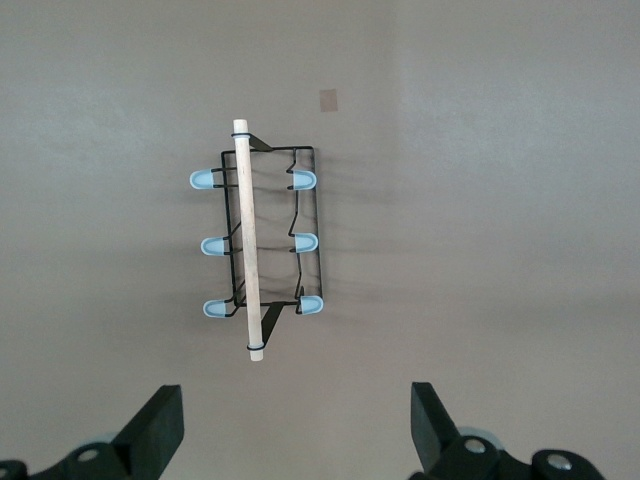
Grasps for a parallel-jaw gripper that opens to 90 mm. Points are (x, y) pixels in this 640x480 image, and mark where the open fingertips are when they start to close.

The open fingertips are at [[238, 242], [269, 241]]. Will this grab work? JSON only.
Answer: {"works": true}

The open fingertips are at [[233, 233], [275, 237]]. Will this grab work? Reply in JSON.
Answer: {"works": true}

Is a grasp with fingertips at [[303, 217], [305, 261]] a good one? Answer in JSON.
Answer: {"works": true}

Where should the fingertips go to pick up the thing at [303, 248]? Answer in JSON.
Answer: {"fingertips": [[306, 221], [308, 256]]}

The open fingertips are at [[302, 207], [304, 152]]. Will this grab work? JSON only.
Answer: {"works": true}

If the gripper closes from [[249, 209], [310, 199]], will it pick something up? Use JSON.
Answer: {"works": false, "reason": "slips"}

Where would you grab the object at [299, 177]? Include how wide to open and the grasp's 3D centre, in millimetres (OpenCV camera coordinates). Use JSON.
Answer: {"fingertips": [[303, 161], [303, 198]], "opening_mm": 41, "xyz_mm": [-22, -73, 442]}

